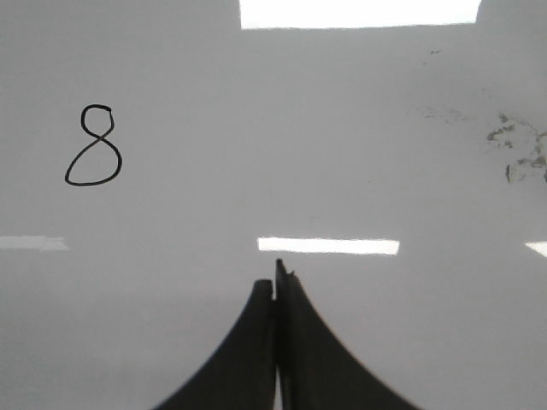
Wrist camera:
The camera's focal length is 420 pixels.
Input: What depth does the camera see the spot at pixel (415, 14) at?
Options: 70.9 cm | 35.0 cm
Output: 35.0 cm
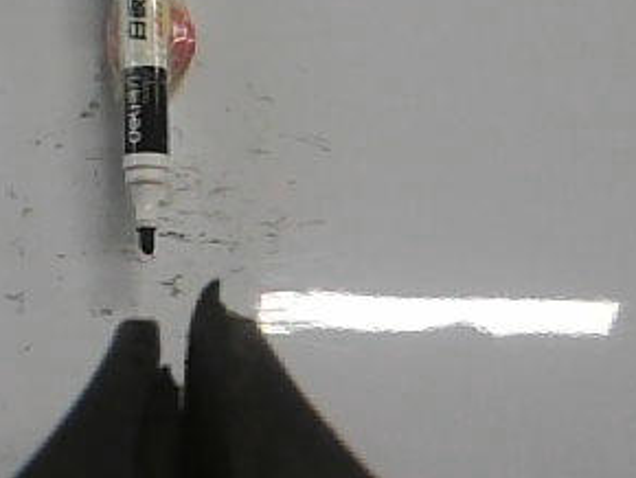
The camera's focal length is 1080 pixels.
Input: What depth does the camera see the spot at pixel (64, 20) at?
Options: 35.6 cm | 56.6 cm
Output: 35.6 cm
